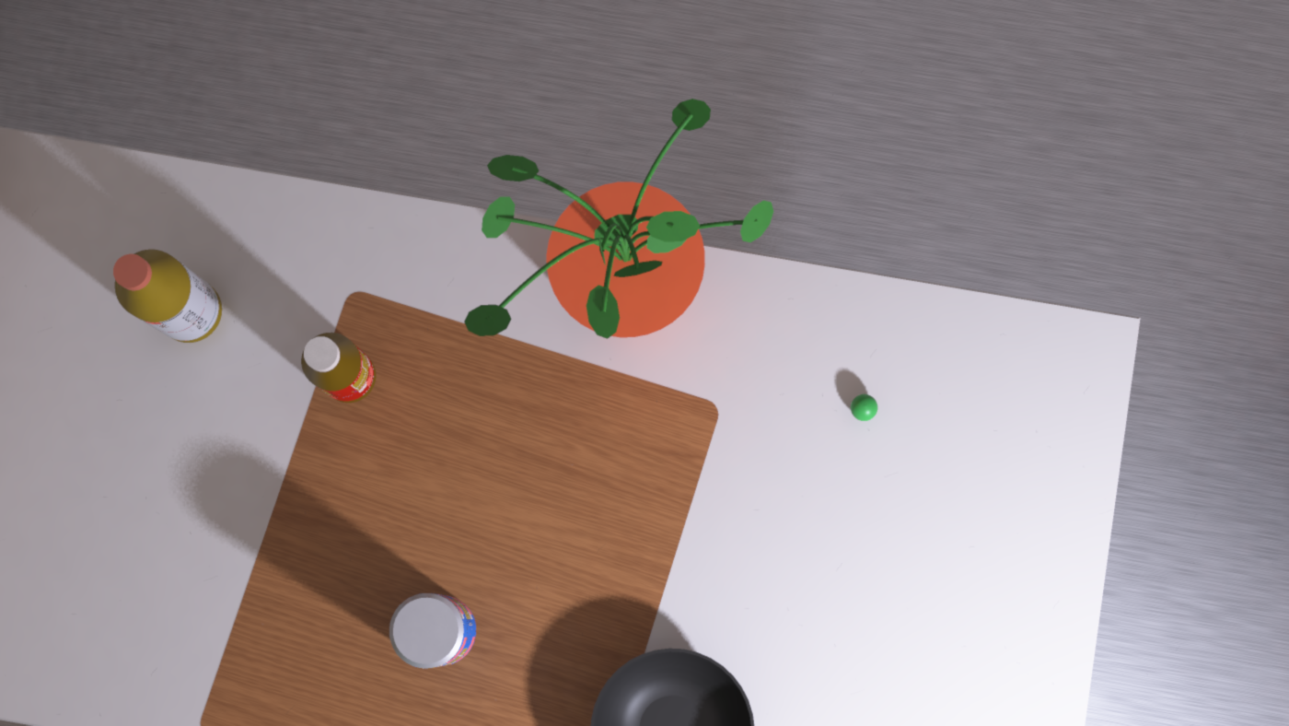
- the can near <432, 630> depth value: 1.62 m
- the bottle near <338, 368> depth value: 1.65 m
- the point at <621, 615> depth estimate: 1.75 m
- distance from camera to the ball near <864, 407>: 1.75 m
- farther from lens, the point at <870, 415> or the point at <545, 190>: the point at <545, 190>
- depth of the point at <188, 338>: 1.76 m
- lens-to-point at <680, 95> distance: 2.59 m
